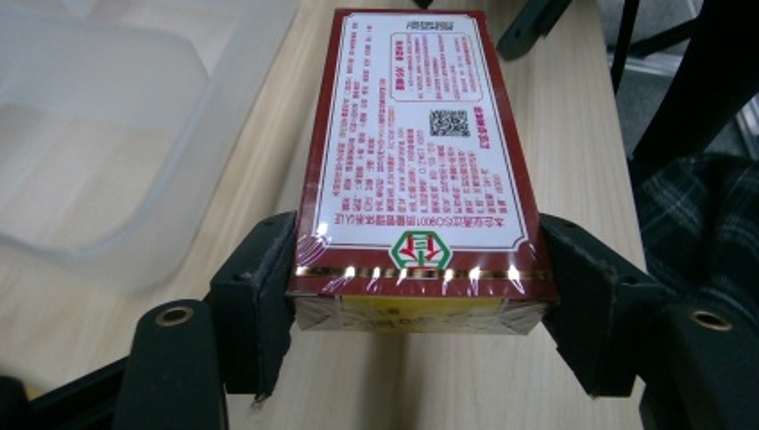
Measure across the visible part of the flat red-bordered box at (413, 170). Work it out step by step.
True span ≈ 5.0 cm
Endpoints: (306, 167), (526, 174)
Span in pixels = √((526 - 306)² + (174 - 167)²) = 220 px
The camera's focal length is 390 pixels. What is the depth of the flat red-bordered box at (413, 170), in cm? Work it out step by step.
Distance from the camera = focal length · true span / span in pixels = 390 · 5.0 / 220 = 8.9 cm
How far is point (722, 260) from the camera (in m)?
0.230
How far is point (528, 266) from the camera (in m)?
0.076
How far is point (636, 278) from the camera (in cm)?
6.1
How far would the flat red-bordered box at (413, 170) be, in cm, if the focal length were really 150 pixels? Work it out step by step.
Distance from the camera = focal length · true span / span in pixels = 150 · 5.0 / 220 = 3.4 cm
